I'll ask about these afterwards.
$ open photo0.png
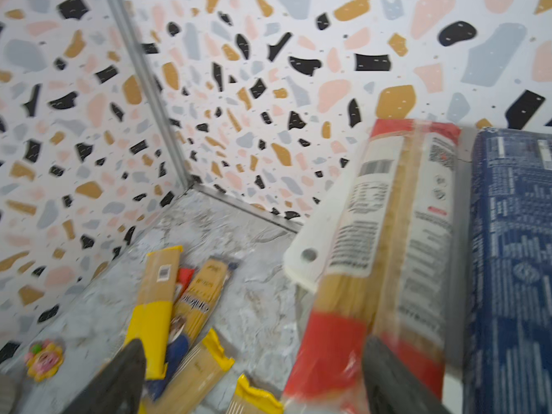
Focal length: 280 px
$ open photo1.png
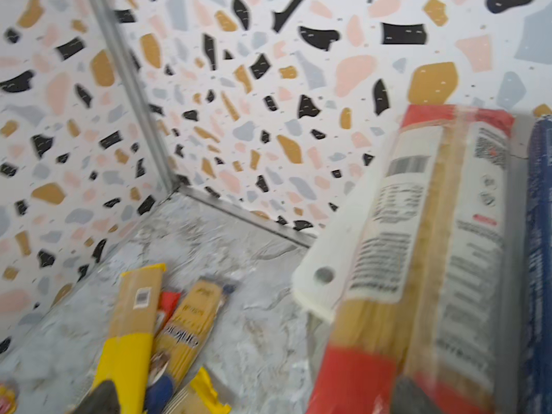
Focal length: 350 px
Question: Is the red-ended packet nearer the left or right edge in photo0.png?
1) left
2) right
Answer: 2) right

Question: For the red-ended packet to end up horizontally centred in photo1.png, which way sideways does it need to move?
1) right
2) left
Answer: 2) left

